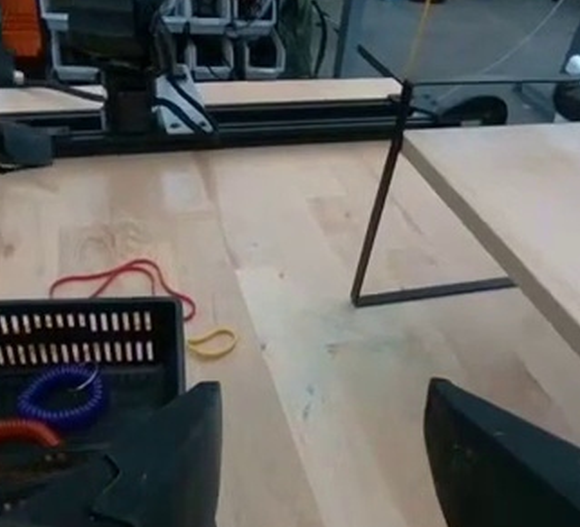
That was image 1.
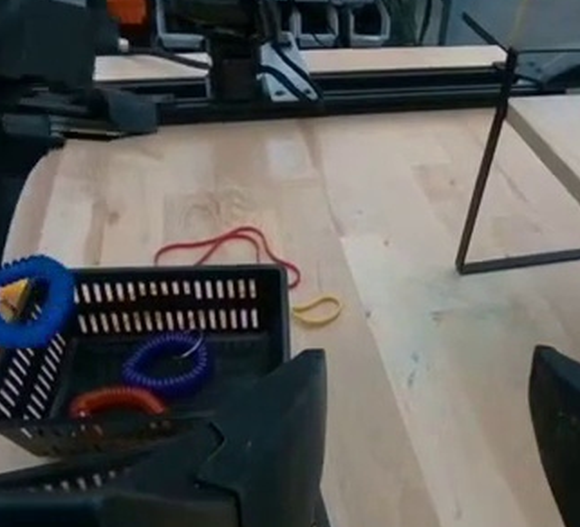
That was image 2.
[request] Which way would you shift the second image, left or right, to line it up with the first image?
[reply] left
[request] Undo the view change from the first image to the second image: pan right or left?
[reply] right
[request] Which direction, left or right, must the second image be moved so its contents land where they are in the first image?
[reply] left
